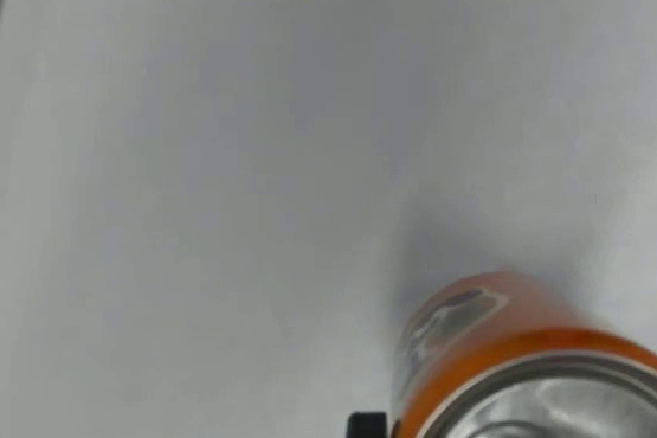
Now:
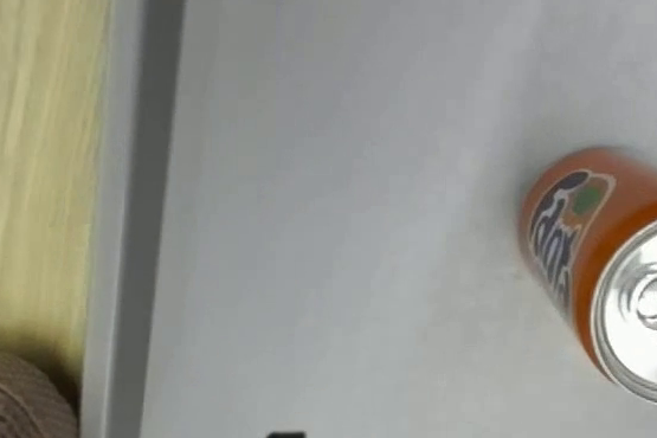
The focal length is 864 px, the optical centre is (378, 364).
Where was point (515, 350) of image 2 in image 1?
out of view
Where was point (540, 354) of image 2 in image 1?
out of view
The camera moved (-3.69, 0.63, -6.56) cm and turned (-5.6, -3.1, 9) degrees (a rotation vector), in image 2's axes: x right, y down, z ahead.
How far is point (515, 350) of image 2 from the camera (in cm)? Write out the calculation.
In image 1: out of view, so can't triangulate
Depth ≈ 33.5 cm
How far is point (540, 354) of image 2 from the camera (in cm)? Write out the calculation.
In image 1: out of view, so can't triangulate
Depth ≈ 33.5 cm
